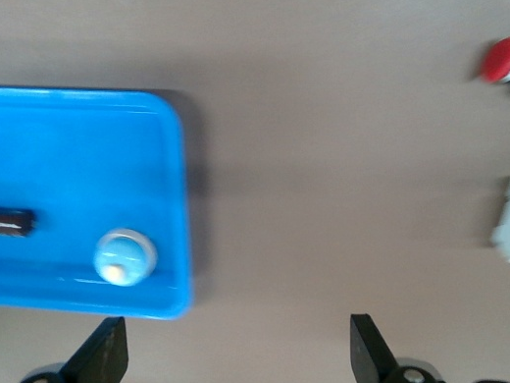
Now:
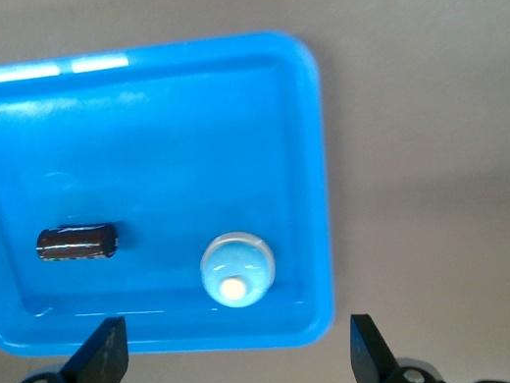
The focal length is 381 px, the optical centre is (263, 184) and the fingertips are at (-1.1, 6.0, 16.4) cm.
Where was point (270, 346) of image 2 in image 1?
[142, 316]
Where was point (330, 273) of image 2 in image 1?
[190, 269]
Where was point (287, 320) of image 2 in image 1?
[159, 299]
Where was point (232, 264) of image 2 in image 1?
[117, 255]
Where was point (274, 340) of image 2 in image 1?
[146, 312]
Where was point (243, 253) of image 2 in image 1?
[126, 248]
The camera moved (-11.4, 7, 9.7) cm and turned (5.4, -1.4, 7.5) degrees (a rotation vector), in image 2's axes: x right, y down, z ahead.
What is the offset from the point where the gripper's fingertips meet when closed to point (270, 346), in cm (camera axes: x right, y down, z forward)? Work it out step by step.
In image 1: (142, 316)
Lens distortion: small
With the camera's turn undone = (142, 316) rotated by (-5.4, 1.4, -7.5) degrees = (169, 371)
Disparity in x = 169 - 270 = -101 px
Pixels from centre = 169 - 263 = -94 px
Depth = (focal length * move right - pixels from centre * move ahead) / disparity = (381 * (-11.4) - (-94) * 9.7) / (-101) = (-4343.4 - (-911.8)) / (-101) = -3431.6 / (-101) = 34.0 cm
Right of the camera = (x - centre x) * depth / focal length = (270 - 263) * 34.0 / 381 = 0.6 cm
Down from the camera = (y - centre y) * depth / focal length = (346 - 184) * 34.0 / 381 = 14.5 cm
Offset = (right, down, depth) - fingertips = (0.6, 14.5, 34.0) - (-1.1, 6.0, 16.4) = (1.7, 8.5, 17.6) cm
Would the fingertips close on that exact spot? no
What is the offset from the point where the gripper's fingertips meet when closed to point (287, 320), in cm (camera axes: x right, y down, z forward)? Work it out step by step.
In image 1: (159, 299)
Lens distortion: small
With the camera's turn undone = (159, 299) rotated by (-5.4, 1.4, -7.5) degrees = (184, 351)
Disparity in x = 184 - 287 = -103 px
Pixels from centre = 184 - 263 = -79 px
Depth = (focal length * move right - pixels from centre * move ahead) / disparity = (381 * (-11.4) - (-79) * 9.7) / (-103) = (-4343.4 - (-766.3)) / (-103) = -3577.1 / (-103) = 34.7 cm
Right of the camera: about 2.3 cm
Down from the camera: about 12.5 cm
Offset = (right, down, depth) - fingertips = (2.3, 12.5, 34.7) - (-1.1, 6.0, 16.4) = (3.4, 6.5, 18.3) cm
Would the fingertips close on that exact spot? no
